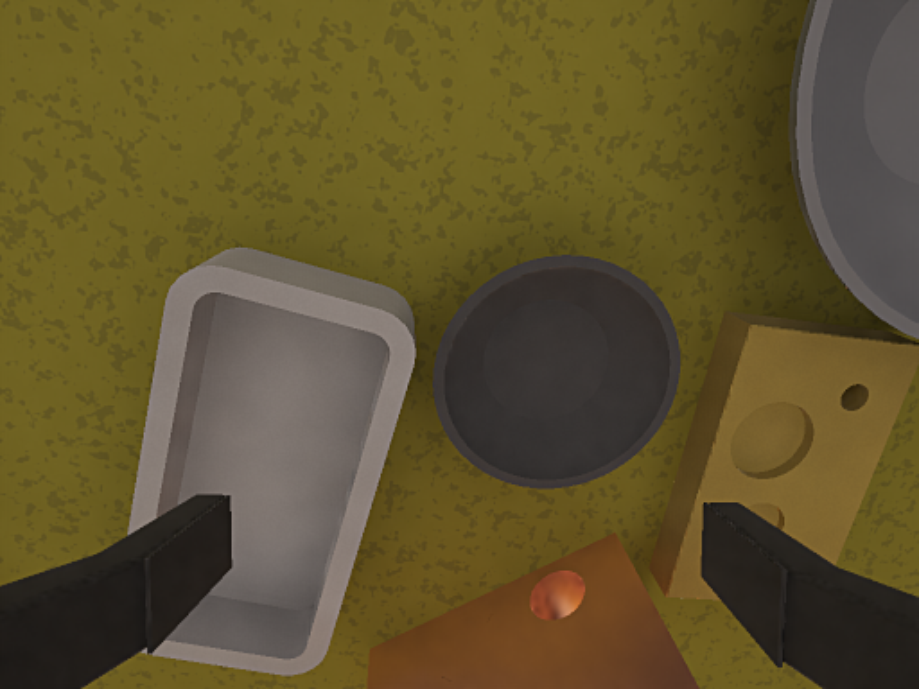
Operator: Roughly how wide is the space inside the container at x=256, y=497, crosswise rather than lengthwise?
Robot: 0.057 metres
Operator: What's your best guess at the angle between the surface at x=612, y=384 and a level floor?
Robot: 38 deg
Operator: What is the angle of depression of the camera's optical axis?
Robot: 71 deg
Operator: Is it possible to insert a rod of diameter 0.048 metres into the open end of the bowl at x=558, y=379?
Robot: Yes
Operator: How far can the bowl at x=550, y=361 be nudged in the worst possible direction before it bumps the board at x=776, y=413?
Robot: 0.023 metres
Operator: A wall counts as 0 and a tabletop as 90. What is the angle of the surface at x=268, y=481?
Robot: 90 deg
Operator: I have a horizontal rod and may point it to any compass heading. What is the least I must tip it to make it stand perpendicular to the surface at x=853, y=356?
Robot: 90 deg
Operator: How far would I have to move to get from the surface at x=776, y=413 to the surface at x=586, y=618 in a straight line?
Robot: 0.101 metres
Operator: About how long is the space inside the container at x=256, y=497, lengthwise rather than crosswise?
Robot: 0.125 metres
